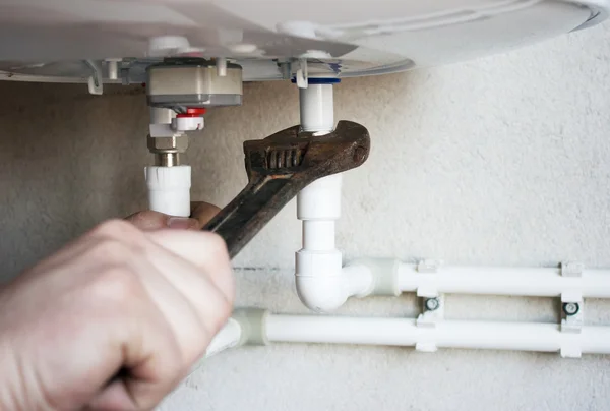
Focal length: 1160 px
Q: Determine the physical width of the pvc pipe elbow at <321, 292>. I need it in inches.
A: 1
Q: What is the distance between the camera and the white plastic pipe at <322, 221>? I need it in inches.
A: 35
Q: What's the straight distance from the brass nut at <168, 144> over to the pvc pipe elbow at <321, 292>? I need it in inches.
A: 6
Q: I'm wondering how far the white plastic pipe at <322, 221> is from the adjustable wrench at <285, 176>. I need it in inches.
A: 4
